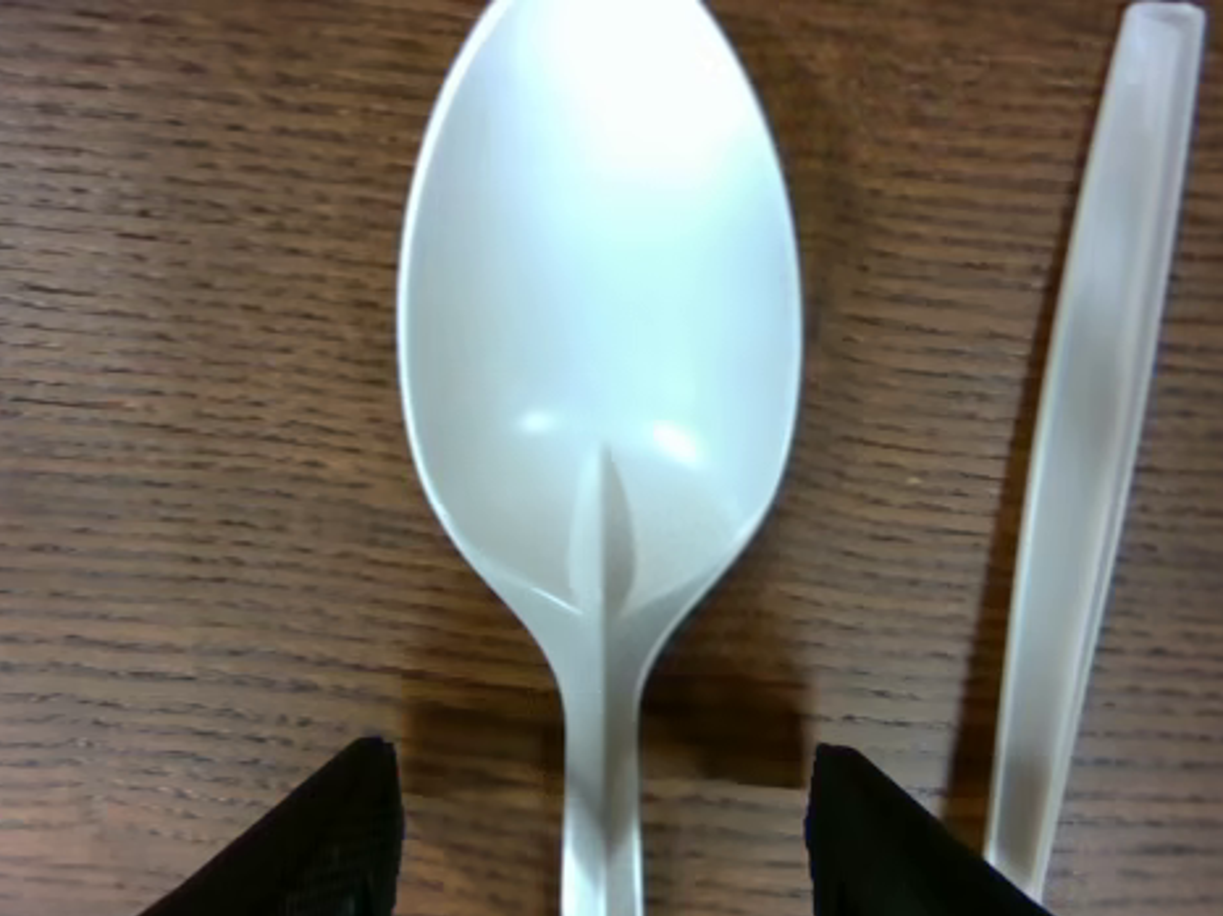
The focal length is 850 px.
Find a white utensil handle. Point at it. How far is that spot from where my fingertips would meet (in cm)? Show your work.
Where the fingertips would meet: at (601, 782), depth ≈ 9.5 cm
White utensil handle: at (1116, 276), depth ≈ 8.8 cm
Forward = object depth - fingertip depth = 8.8 - 9.5 = -0.7 cm
Right of the fingertips ≈ 5.4 cm
Down from the fingertips ≈ -5.5 cm
Total distance = √(forward² + right² + down²) = √((-0.7)² + 5.4² + (-5.5)²) = 7.7 cm
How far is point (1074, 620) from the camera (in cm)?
9.7
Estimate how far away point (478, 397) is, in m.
0.083
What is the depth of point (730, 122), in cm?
8.0
